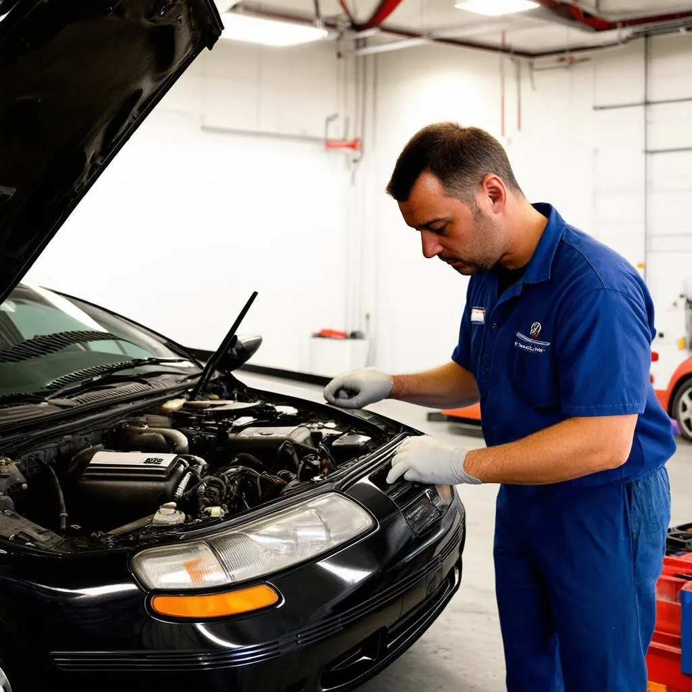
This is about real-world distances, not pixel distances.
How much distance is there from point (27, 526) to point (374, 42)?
7.09 metres

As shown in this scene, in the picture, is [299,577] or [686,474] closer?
[299,577]

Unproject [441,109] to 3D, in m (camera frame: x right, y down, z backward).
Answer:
(0.97, -2.39, -8.30)

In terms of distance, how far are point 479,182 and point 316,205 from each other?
6.94 metres

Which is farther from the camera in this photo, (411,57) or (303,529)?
(411,57)

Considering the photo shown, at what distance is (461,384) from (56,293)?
1.64 meters

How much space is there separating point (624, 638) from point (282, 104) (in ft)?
23.8

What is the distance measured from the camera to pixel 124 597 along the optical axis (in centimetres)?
162

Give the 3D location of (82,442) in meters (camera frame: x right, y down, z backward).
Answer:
(-0.75, 0.27, -2.33)

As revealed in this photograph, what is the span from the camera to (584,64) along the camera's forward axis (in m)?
7.46

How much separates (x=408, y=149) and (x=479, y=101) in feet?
22.1

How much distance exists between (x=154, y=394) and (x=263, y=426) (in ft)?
1.19

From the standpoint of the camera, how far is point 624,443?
1.64m

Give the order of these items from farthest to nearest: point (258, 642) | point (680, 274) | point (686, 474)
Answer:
1. point (680, 274)
2. point (686, 474)
3. point (258, 642)

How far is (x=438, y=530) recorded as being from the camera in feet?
7.12

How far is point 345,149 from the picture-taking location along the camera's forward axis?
8625 millimetres

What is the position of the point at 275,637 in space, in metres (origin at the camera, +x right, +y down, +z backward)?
(-0.14, 0.58, -1.65)

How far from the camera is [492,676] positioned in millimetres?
2533

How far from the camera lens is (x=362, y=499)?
203cm

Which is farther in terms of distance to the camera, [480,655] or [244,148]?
[244,148]

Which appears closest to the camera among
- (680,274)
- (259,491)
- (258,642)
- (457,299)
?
(258,642)

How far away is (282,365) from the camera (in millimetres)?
8352

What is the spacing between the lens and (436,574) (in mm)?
2121
